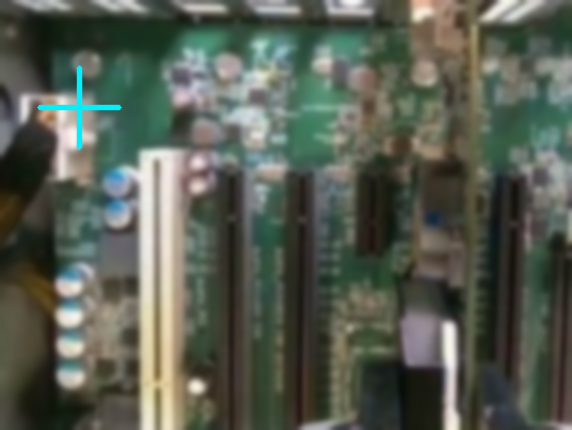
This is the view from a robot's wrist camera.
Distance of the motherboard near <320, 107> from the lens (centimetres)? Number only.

22.0

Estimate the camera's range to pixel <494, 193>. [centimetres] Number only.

21.3

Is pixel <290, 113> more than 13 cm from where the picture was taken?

Yep

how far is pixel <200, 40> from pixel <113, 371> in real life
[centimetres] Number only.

10.3

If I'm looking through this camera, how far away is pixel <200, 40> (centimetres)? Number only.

22.1

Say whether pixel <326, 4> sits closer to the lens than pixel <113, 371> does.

Yep

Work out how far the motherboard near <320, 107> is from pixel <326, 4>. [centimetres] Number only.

3.4

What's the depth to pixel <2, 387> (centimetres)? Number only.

21.9

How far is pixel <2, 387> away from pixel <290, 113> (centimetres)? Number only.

11.3

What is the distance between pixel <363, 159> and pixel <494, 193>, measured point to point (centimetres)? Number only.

4.0

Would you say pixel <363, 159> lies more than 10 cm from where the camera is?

Yep

